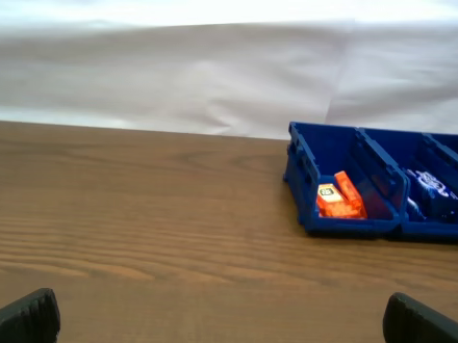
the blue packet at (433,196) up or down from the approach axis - Down
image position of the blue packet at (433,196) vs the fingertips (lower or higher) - Higher
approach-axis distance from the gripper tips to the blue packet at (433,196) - 0.30 m
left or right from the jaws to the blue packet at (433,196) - Right
